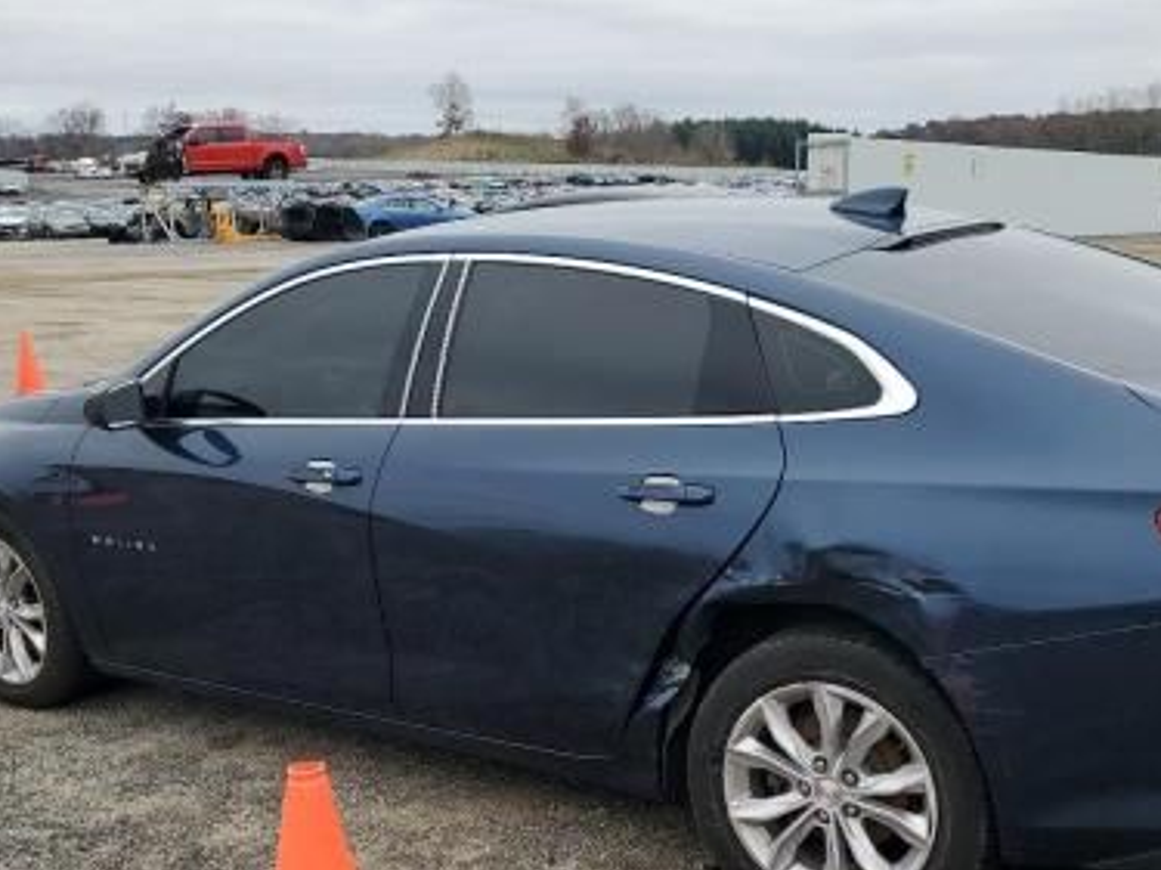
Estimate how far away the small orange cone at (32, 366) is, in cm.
1043.8
